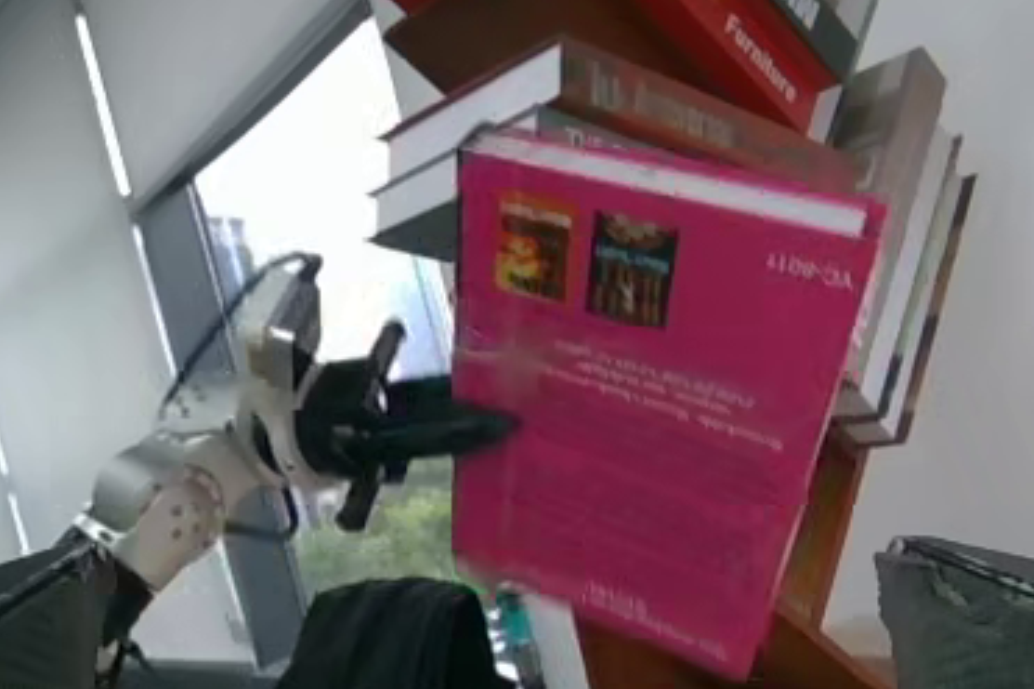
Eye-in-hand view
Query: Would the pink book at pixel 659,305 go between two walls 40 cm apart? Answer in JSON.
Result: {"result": true}
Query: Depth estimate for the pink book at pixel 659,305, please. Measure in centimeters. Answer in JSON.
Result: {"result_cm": 44.3}
